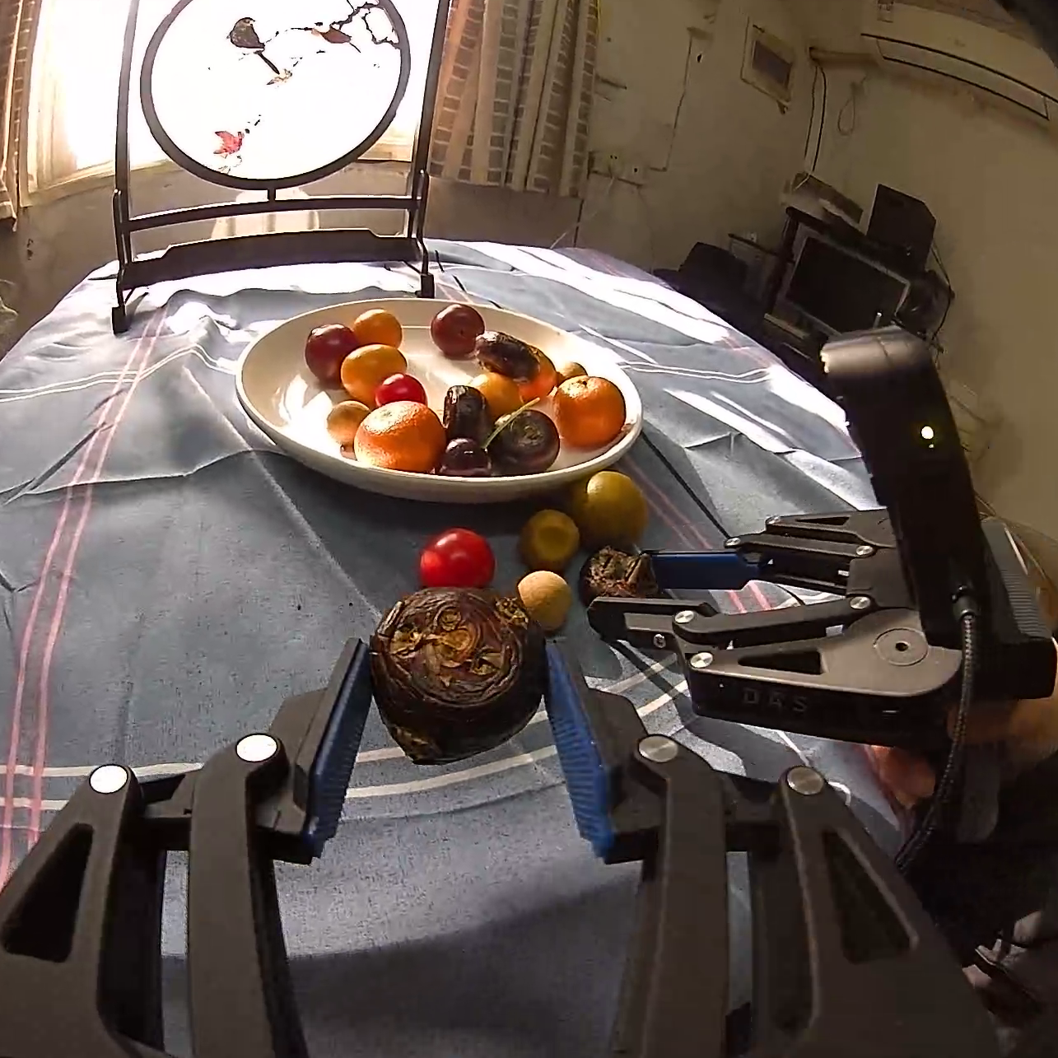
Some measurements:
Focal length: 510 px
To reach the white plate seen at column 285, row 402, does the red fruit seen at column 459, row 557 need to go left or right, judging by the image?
Left
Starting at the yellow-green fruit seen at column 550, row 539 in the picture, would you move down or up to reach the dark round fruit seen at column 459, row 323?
Up
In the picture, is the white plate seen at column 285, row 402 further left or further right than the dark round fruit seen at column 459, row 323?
Left
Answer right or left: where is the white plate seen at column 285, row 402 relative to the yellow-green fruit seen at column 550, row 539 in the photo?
Left
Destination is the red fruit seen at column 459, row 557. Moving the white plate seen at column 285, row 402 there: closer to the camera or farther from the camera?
Closer
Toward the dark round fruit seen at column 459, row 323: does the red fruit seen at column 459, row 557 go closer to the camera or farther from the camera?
Farther
